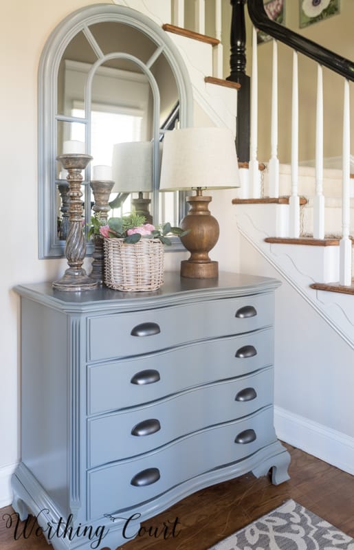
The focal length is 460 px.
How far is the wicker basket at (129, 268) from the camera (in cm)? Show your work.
Opposite edges: (104, 265), (164, 265)
Real size ≈ 20.6 cm
Apparent size = 164 - 104 = 60 px
Depth = focal length * real size / apparent size = 460 * 20.6 / 60 = 157.9 cm
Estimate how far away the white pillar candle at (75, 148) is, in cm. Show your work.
Opposite edges: (62, 147), (85, 147)
Real size ≈ 7.7 cm
Apparent size = 85 - 62 = 23 px
Depth = focal length * real size / apparent size = 460 * 7.7 / 23 = 154.0 cm
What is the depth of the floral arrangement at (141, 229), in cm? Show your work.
Opposite edges: (90, 225), (187, 232)
Real size ≈ 34.5 cm
Apparent size = sqrt((187 - 90)^2 + (232 - 225)^2) = 97 px
Depth = focal length * real size / apparent size = 460 * 34.5 / 97 = 163.6 cm
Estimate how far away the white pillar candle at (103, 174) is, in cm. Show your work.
Opposite edges: (92, 173), (112, 173)
Real size ≈ 7.5 cm
Apparent size = 112 - 92 = 20 px
Depth = focal length * real size / apparent size = 460 * 7.5 / 20 = 172.5 cm
